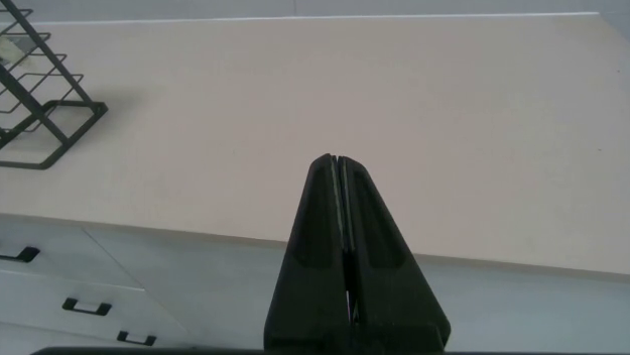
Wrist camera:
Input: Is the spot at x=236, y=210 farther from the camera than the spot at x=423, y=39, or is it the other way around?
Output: The spot at x=423, y=39
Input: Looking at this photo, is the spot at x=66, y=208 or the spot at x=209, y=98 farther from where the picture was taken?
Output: The spot at x=209, y=98
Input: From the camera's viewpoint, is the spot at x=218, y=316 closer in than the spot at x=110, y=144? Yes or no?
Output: No
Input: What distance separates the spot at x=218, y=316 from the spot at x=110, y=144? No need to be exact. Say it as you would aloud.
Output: Three hundred eighty-two millimetres
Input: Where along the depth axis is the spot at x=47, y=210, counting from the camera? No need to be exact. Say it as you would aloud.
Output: Four hundred thirteen millimetres
